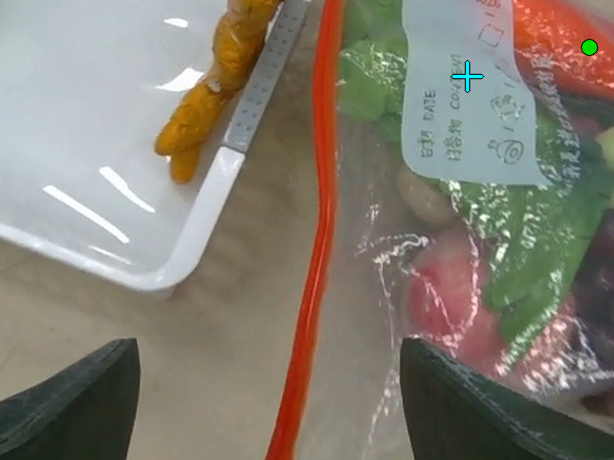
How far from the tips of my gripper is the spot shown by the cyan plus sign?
Looks like 6.2 in.
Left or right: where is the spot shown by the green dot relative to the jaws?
Right, I think.
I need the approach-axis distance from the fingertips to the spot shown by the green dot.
6.4 in forward.
